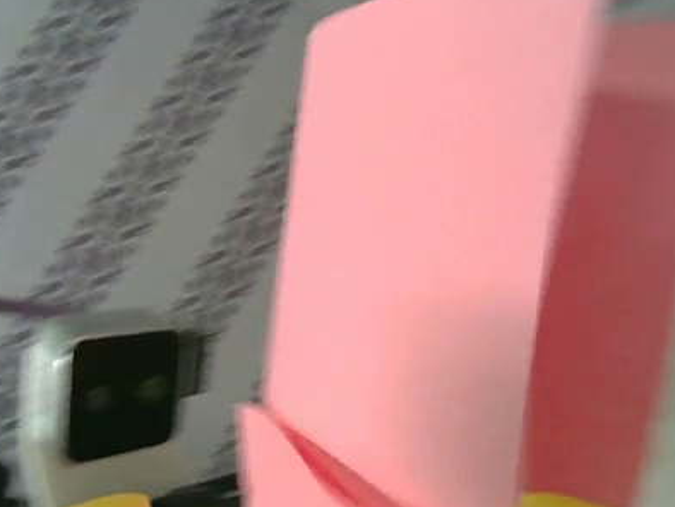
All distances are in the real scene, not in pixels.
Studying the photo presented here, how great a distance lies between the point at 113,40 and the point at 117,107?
6.9 cm

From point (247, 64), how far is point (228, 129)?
0.077 m

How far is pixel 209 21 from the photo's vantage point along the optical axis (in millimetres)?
746

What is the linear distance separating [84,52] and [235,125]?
0.570 ft

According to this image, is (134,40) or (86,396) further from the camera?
(134,40)

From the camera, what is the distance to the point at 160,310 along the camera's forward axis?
748 millimetres

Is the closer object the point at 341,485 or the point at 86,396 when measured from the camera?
the point at 341,485

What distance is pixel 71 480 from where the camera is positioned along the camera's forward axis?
19.2 cm

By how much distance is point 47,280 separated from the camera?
27.59 inches

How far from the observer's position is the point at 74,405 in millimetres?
188

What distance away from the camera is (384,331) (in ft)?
0.438

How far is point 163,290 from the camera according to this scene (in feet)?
2.451

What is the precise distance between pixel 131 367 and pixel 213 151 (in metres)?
0.586

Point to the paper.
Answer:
[451, 281]

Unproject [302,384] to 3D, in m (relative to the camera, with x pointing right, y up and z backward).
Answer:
(-0.008, -0.030, -0.152)

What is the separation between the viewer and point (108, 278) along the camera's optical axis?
0.724m

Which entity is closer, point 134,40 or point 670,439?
point 670,439

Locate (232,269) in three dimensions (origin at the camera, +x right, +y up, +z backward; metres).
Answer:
(-0.121, -0.019, -0.775)
